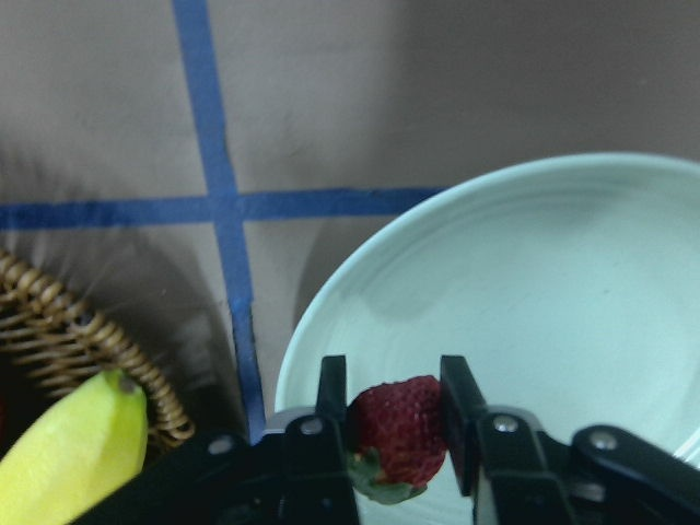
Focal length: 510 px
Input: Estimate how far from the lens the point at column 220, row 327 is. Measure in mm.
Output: about 191 mm
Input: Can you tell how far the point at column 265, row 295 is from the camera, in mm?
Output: about 185 mm
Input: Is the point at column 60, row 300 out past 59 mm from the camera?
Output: yep
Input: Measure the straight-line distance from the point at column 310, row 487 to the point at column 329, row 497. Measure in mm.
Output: about 4 mm
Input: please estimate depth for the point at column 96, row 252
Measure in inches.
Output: about 7.0 in
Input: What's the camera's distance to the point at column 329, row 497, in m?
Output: about 0.081 m
